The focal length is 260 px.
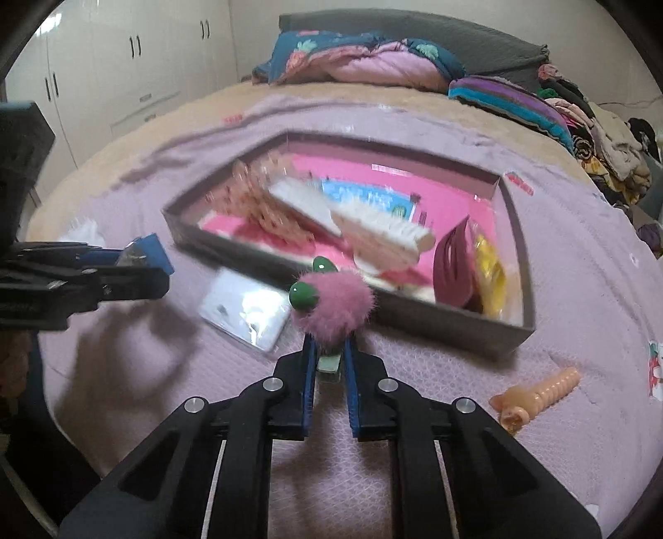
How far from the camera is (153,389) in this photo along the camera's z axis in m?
0.126

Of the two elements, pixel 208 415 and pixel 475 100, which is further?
pixel 475 100

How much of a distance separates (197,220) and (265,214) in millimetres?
93

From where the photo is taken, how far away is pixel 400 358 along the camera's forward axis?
0.472 ft

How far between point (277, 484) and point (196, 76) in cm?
282.6

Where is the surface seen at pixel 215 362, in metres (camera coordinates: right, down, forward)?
(-0.073, 0.058, 0.143)

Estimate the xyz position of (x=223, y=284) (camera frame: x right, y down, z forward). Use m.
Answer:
(-0.076, 0.009, 0.171)

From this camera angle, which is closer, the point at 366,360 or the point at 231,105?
the point at 366,360

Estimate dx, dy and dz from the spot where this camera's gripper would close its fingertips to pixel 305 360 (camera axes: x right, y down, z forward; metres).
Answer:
(-0.010, -0.003, -0.037)

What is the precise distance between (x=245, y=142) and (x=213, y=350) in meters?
0.345

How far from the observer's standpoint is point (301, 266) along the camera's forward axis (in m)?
0.149

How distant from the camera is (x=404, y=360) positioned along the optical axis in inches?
5.60

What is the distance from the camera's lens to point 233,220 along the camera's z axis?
9.32 inches

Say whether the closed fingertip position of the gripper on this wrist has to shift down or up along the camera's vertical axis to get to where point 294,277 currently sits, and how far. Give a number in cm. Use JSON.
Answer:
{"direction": "up", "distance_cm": 3.3}

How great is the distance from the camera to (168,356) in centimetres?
14.4

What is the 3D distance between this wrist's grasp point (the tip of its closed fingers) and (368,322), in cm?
3.9

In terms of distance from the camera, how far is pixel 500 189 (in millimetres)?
240

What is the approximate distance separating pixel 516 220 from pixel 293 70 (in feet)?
4.189

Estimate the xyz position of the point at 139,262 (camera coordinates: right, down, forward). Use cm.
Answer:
(-11.4, -0.6, 12.1)

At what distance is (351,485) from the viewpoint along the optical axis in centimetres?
9.8

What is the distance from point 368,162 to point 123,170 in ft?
1.857

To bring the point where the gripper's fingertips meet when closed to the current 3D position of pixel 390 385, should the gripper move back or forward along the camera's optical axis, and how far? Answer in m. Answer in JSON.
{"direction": "back", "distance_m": 0.053}

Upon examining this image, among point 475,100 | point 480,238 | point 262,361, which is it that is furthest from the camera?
point 475,100

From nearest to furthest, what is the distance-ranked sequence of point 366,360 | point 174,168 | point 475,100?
point 366,360, point 174,168, point 475,100

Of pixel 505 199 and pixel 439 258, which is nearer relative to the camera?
pixel 439 258

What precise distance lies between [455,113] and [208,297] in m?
0.839

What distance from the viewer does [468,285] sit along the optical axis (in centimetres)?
14.2
